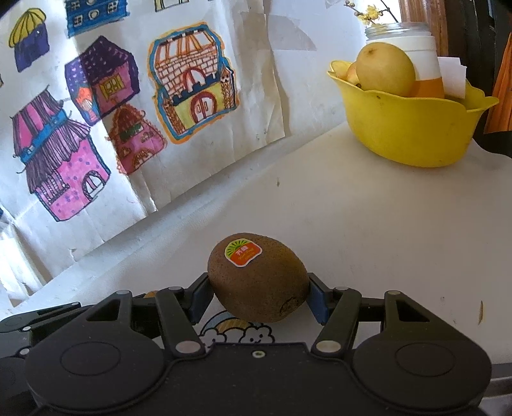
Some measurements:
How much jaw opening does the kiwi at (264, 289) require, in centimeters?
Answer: Just about 4.5 centimeters.
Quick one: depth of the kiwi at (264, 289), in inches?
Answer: About 4.2 inches.
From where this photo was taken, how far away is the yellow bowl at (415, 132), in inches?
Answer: About 7.1 inches from the camera.
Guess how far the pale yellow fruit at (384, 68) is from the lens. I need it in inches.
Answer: 5.8 inches, roughly.
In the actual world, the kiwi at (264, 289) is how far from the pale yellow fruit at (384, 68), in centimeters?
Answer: That's roughly 18.9 centimeters.
